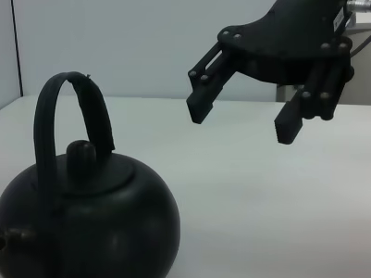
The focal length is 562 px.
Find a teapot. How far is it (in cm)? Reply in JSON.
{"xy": [85, 243], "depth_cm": 35.0}
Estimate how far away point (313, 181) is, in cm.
55.6
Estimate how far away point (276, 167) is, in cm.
59.1
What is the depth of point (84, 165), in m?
0.381
